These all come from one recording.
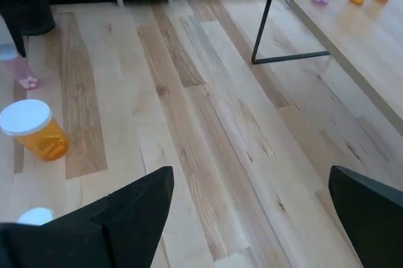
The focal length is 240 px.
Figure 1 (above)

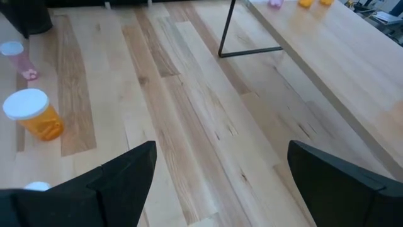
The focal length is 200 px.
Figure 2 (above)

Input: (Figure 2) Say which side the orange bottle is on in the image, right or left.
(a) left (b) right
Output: (a)
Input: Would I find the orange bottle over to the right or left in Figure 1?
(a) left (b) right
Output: (a)
